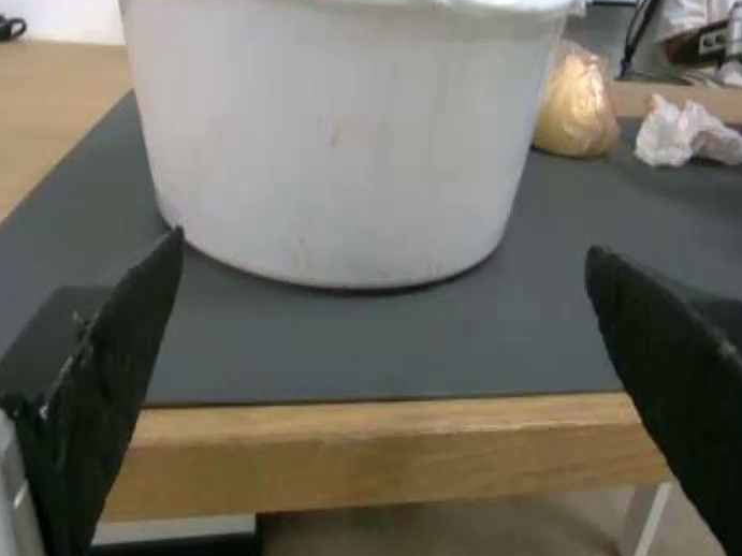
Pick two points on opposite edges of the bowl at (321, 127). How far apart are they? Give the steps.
True size ≈ 17.6 cm
Opposite edges: (138, 107), (527, 150)
Size in the image = √((527 − 138)² + (150 − 107)²) = 391 px
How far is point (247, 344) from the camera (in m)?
0.193
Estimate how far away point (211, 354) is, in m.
0.186
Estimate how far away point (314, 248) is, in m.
0.217
